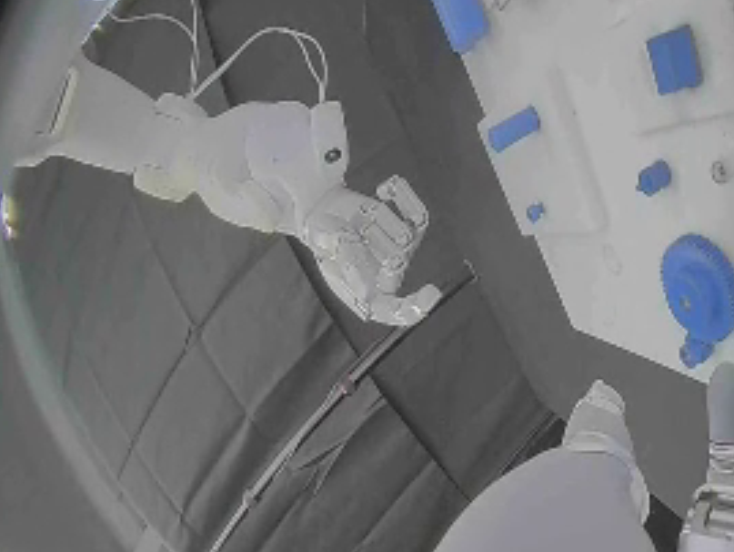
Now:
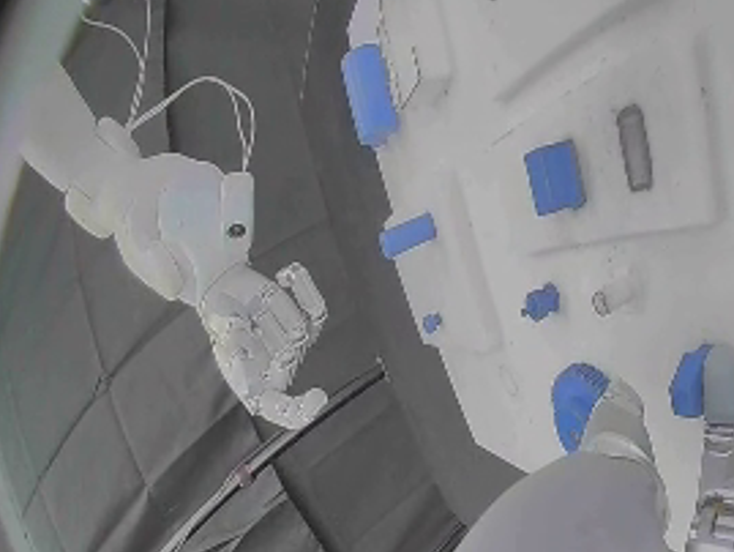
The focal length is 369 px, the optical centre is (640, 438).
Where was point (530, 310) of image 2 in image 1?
[643, 186]
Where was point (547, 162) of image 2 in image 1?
[669, 46]
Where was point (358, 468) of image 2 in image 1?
[451, 369]
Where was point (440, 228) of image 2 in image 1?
[545, 119]
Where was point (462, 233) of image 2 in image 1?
[568, 122]
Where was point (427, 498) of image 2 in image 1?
[518, 390]
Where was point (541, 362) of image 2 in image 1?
[650, 236]
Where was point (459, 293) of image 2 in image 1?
[567, 178]
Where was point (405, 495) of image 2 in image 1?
[496, 391]
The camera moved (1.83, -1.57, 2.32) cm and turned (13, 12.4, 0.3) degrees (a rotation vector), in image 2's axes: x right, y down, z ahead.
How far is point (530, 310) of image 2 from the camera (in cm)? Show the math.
Match in image 1: (643, 186)
Lens distortion: too large to triangulate
Depth by eye ≈ 19.2 cm
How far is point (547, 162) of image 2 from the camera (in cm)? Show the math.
Match in image 1: (669, 46)
Lens distortion: too large to triangulate
Depth by eye ≈ 12.8 cm
